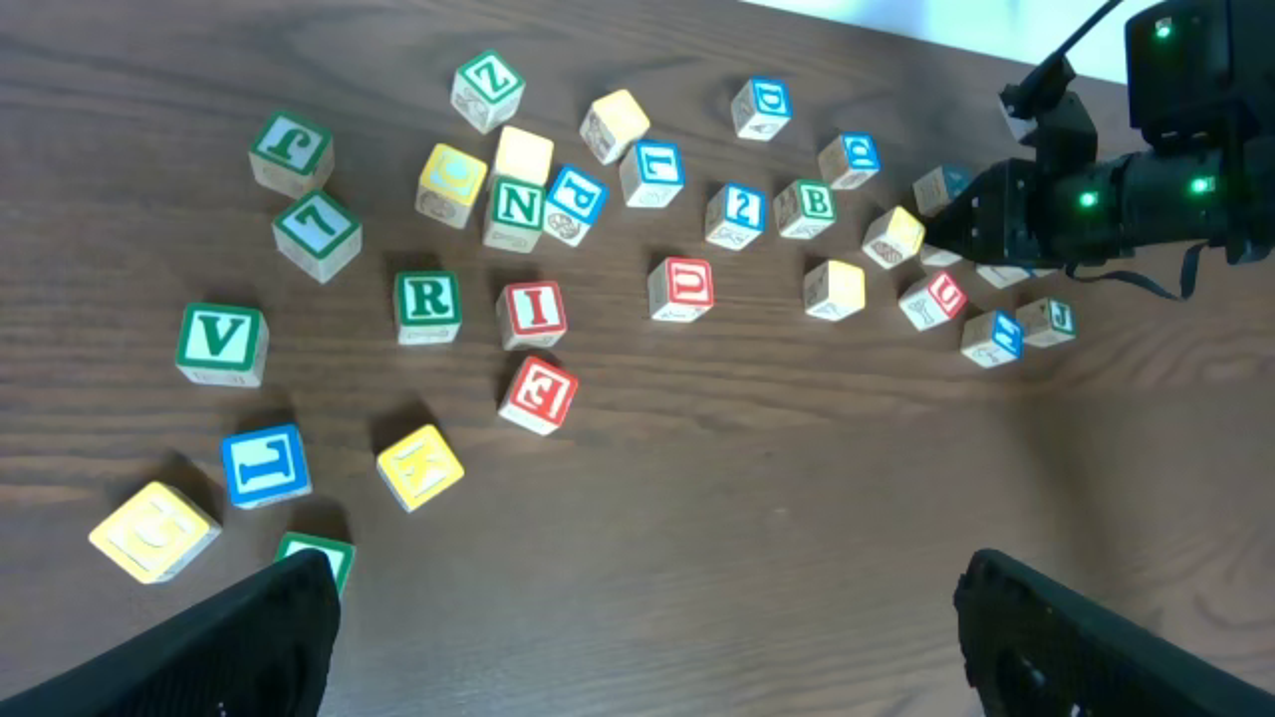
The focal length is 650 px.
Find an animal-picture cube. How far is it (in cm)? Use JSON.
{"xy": [293, 150], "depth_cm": 32.5}
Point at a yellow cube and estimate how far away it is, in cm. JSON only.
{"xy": [419, 467], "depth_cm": 30.7}
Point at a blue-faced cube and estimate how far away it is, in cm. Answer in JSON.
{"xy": [263, 455], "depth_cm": 28.3}
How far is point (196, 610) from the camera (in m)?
0.073
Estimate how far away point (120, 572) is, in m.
0.277
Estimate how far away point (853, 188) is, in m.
0.512
